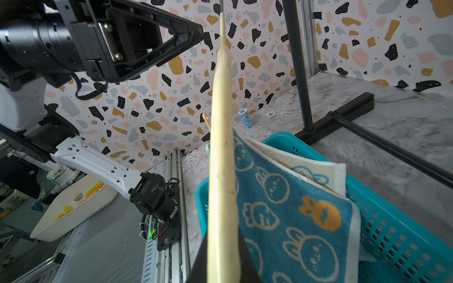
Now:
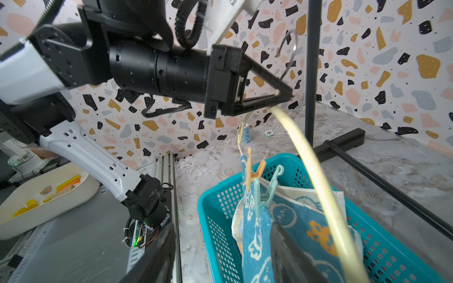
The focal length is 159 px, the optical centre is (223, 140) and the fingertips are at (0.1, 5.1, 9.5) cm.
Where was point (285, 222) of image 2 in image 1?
[277, 197]
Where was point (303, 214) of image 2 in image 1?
[296, 188]
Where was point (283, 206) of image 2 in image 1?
[276, 176]
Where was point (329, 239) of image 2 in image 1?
[322, 213]
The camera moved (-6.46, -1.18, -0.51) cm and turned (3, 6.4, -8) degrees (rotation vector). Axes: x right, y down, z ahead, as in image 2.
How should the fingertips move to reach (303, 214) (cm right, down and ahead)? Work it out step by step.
Same point in image 1: (296, 188)
Lens distortion: small
Corrected for the turn = (296, 188) rotated by (-3, -6.4, 8) degrees = (269, 203)
Shift in x = 269 - 303 = -34 px
Pixels from centre = 269 - 223 = 46 px
Depth = (focal length * move right - pixels from centre * move ahead) / shift = (159 * (-6.46) - 46 * (-0.51)) / (-34) = (-1027.14 - (-23.46)) / (-34) = -1003.68 / (-34) = 29.5 cm
Right of the camera ≈ 14.9 cm
Down from the camera ≈ 12.8 cm
Offset = (right, down, depth) - fingertips = (14.9, 12.8, 29.5) - (0.1, 5.1, 9.5) = (14.8, 7.7, 20.0) cm
Between the fingers? no
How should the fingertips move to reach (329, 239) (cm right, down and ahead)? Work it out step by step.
Same point in image 1: (322, 213)
Lens distortion: small
Corrected for the turn = (322, 213) rotated by (-3, -6.4, 8) degrees = (290, 230)
Shift in x = 290 - 329 = -39 px
Pixels from centre = 290 - 223 = 67 px
Depth = (focal length * move right - pixels from centre * move ahead) / shift = (159 * (-6.46) - 67 * (-0.51)) / (-39) = (-1027.14 - (-34.17)) / (-39) = -992.97 / (-39) = 25.5 cm
Right of the camera ≈ 17.1 cm
Down from the camera ≈ 14.8 cm
Offset = (right, down, depth) - fingertips = (17.1, 14.8, 25.5) - (0.1, 5.1, 9.5) = (17.0, 9.7, 16.0) cm
Between the fingers? no
